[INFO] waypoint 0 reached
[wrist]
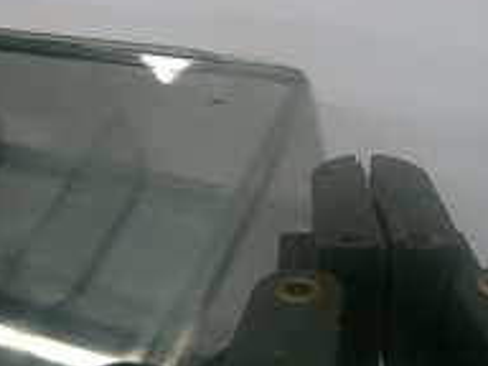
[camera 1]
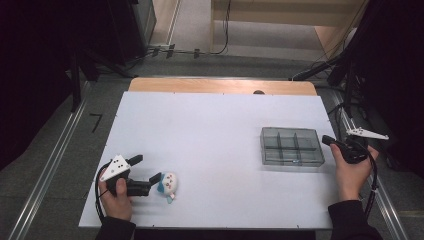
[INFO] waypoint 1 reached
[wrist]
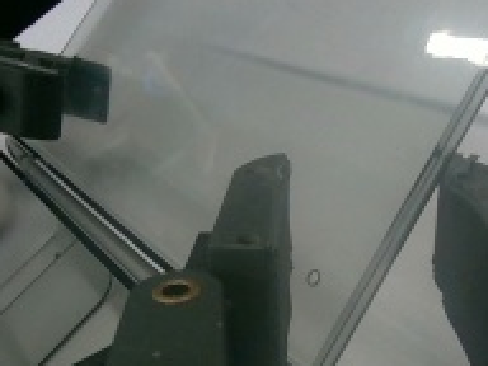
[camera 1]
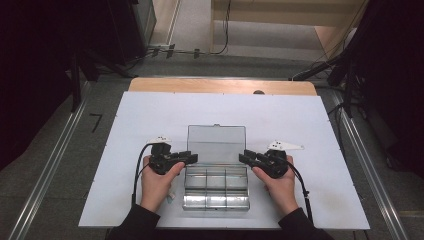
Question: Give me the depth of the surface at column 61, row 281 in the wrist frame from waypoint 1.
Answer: Somewhere near 22.1 cm.

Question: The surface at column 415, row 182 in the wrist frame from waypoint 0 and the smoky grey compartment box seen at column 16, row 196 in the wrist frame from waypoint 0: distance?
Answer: Straight line: 14.6 cm.

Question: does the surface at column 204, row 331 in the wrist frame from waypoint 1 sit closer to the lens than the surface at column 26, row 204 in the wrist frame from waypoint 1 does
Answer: yes

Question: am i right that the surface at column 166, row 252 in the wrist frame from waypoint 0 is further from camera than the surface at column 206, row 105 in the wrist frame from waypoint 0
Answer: no

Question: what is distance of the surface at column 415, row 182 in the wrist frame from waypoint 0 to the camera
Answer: 9.7 cm, roughly.

